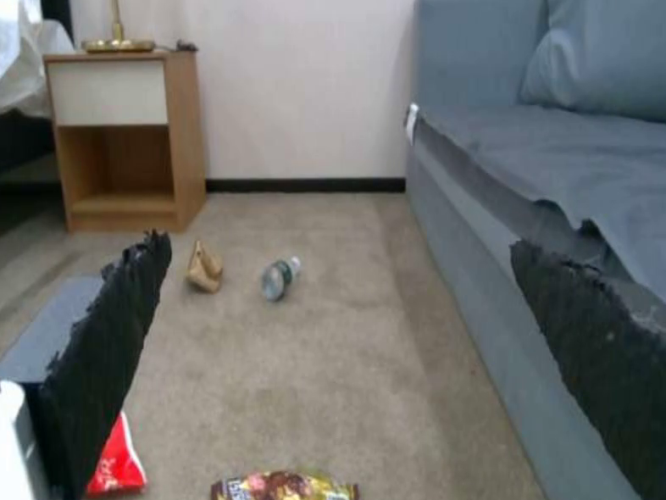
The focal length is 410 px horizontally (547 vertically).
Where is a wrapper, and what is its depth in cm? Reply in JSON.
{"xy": [284, 491], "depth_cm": 56.9}
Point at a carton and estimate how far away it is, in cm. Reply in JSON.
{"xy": [117, 467], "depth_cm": 59.9}
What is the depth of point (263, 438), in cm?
67.1
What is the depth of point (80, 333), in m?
0.079
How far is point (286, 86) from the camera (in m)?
1.652
